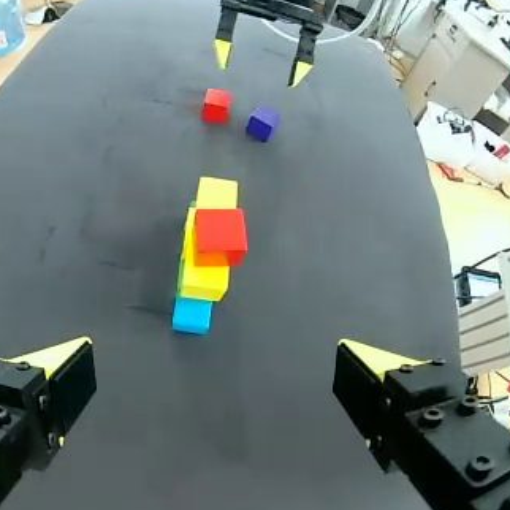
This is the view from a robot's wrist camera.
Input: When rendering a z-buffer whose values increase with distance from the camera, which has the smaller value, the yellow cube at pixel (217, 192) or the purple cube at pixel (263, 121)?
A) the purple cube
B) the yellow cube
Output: B) the yellow cube
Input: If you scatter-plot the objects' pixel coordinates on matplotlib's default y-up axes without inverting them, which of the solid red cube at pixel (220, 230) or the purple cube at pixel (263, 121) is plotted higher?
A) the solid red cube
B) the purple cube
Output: A) the solid red cube
